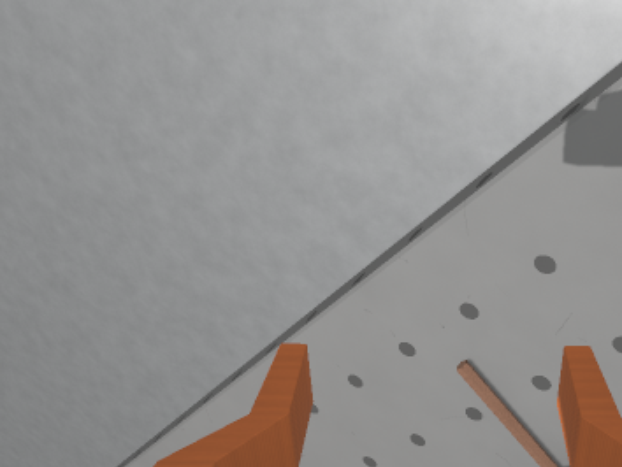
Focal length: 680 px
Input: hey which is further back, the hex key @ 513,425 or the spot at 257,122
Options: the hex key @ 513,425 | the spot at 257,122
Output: the spot at 257,122
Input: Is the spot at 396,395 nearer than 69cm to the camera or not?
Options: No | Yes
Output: Yes
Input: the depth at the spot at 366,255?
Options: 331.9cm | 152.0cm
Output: 152.0cm
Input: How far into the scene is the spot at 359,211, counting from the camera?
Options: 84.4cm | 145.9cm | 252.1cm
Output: 145.9cm
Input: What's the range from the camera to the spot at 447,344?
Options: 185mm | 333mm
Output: 333mm
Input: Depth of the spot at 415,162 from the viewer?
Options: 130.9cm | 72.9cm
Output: 130.9cm
